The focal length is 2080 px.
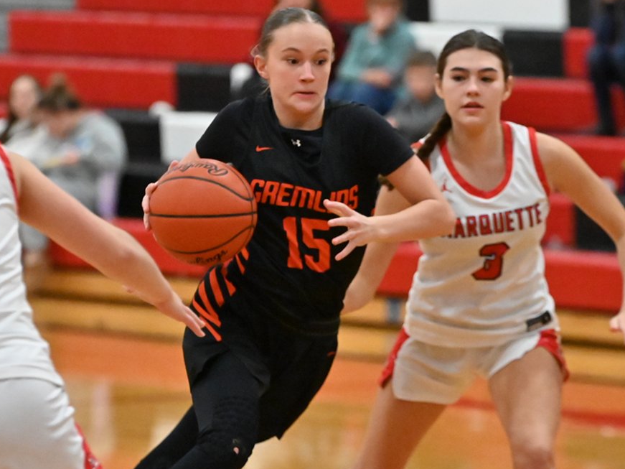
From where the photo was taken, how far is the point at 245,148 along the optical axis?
634cm

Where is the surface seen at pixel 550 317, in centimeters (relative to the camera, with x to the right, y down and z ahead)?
(82, 28, 714)

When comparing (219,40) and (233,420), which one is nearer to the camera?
(233,420)

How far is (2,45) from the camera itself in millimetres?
20768

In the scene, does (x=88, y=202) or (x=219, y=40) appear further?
(x=219, y=40)

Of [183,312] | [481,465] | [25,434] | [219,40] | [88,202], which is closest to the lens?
[25,434]

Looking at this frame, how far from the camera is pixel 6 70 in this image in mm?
19361

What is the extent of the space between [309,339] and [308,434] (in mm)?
4083

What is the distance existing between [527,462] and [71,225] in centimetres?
212

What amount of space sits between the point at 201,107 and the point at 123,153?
2.36 metres

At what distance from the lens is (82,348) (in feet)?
45.4

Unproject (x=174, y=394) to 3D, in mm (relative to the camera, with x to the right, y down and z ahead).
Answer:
(-776, 897, 11648)

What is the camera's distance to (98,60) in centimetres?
1961

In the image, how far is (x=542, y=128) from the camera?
16.2 metres

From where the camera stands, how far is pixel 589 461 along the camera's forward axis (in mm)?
9639

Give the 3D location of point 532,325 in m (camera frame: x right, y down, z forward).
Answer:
(0.74, 0.31, 7.02)

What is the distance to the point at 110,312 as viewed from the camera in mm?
15211

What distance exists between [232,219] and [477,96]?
138cm

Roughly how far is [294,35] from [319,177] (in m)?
0.43

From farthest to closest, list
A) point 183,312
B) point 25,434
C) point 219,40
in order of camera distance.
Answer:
point 219,40 > point 183,312 > point 25,434

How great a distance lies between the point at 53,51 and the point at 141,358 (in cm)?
733

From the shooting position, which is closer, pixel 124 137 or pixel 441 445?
pixel 441 445

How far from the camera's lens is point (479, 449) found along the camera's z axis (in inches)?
391
